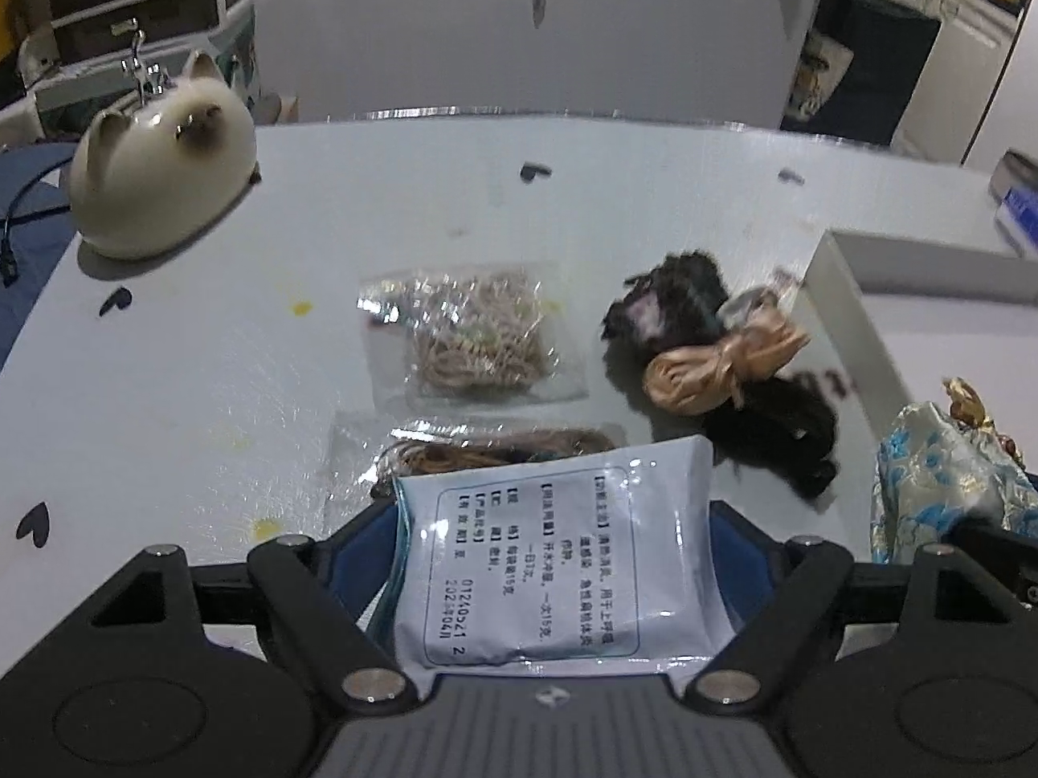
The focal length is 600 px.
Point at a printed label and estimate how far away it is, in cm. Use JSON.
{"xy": [545, 581], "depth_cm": 12.6}
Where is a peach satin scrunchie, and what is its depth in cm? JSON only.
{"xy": [721, 364], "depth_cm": 30.2}
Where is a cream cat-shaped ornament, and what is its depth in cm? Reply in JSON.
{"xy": [159, 172], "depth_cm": 35.0}
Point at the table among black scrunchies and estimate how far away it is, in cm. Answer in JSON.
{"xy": [673, 292], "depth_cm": 33.5}
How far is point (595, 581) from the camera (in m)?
0.12
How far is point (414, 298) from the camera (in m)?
0.35
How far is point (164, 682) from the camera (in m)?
0.05
